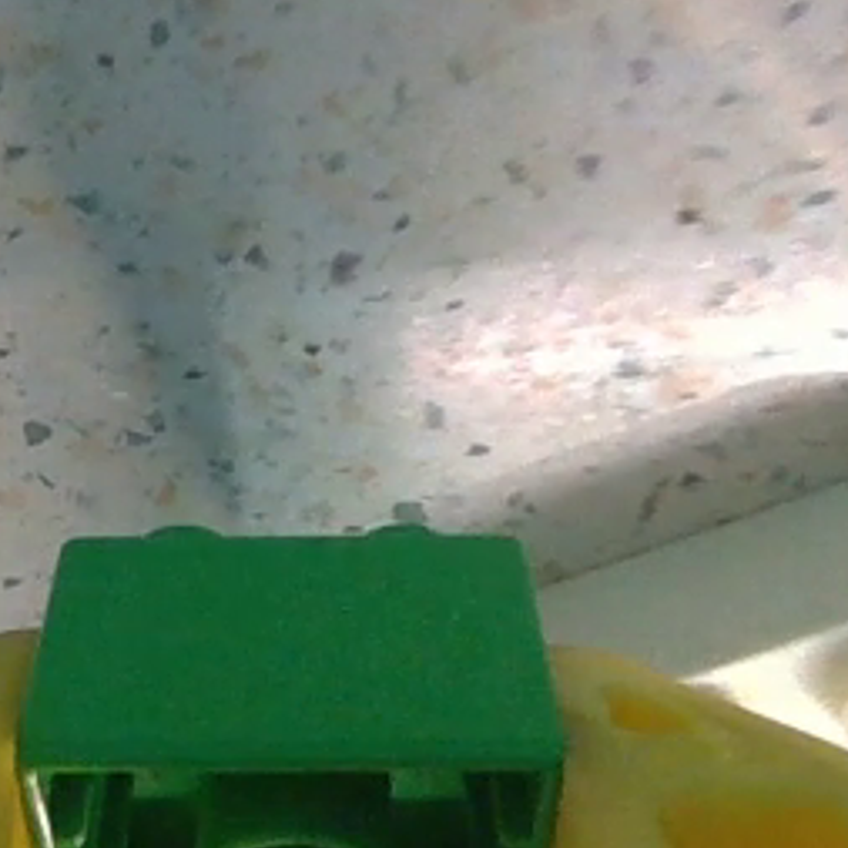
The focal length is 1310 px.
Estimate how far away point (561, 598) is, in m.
0.135
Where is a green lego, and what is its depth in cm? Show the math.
Location: (293, 739)
Endpoints: (25, 787), (558, 787)
Size in the image = 558 - 25 = 533 px
Real size ≈ 2.9 cm
Distance from the camera = focal length × real size / size in the image = 1310 × 2.9 / 533 = 7.1 cm
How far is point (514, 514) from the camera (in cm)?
13.4
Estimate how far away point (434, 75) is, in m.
0.116
